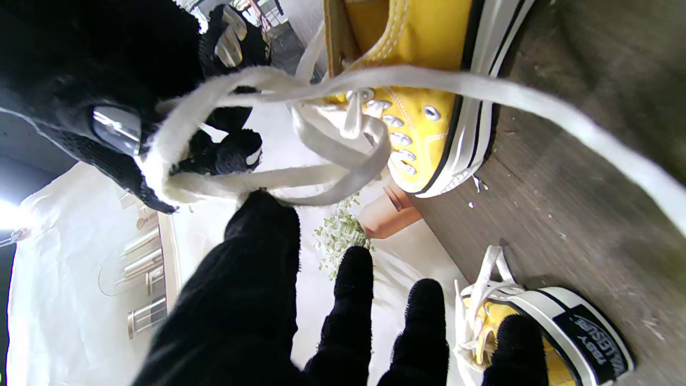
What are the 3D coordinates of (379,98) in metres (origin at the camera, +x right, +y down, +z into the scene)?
(0.019, -0.045, 0.120)

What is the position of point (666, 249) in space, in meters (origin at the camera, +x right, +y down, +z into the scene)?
(0.115, 0.014, 0.098)

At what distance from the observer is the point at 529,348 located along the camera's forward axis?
90 mm

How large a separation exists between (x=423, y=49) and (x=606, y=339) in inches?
6.85

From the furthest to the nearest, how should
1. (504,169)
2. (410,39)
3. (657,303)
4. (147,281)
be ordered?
(147,281) → (504,169) → (657,303) → (410,39)

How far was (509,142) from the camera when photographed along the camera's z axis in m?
0.155

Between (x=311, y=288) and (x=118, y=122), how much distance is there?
48.9 cm

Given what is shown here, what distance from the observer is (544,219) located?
16.3cm

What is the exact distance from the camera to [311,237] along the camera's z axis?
0.590 m

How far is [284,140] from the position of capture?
692 millimetres

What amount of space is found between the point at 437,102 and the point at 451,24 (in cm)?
3.8

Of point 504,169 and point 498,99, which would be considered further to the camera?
point 504,169

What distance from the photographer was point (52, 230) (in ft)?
2.645

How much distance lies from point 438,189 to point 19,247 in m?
1.168

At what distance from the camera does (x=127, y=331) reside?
626 mm

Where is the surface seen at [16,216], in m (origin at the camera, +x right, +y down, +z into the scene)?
(-0.972, 0.023, 0.883)

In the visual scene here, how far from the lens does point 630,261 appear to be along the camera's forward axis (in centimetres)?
11.8

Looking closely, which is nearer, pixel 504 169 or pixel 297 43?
pixel 504 169

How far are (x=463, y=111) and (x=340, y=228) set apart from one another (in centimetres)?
46.0

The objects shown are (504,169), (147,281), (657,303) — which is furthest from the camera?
(147,281)

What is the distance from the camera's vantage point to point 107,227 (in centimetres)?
74.8

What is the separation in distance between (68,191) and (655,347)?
116.3 centimetres

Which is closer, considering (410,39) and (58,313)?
(410,39)
